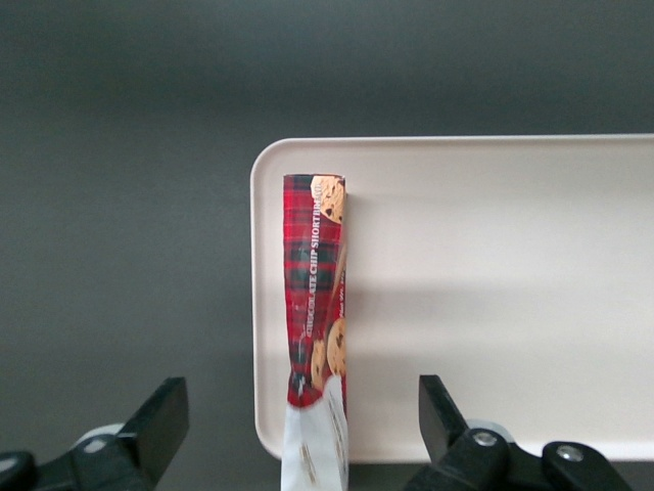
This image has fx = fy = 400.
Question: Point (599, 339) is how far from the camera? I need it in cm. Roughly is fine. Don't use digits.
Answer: Thirty-three centimetres.

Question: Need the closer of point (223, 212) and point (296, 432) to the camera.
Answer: Point (296, 432).

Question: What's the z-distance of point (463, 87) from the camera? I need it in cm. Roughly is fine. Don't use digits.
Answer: Thirty-two centimetres.

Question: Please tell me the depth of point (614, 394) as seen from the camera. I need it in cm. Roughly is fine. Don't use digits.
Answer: Thirty-three centimetres.

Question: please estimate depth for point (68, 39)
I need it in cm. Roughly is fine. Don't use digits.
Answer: Thirty-two centimetres.

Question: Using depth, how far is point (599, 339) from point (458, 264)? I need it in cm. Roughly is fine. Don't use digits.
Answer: Thirteen centimetres.

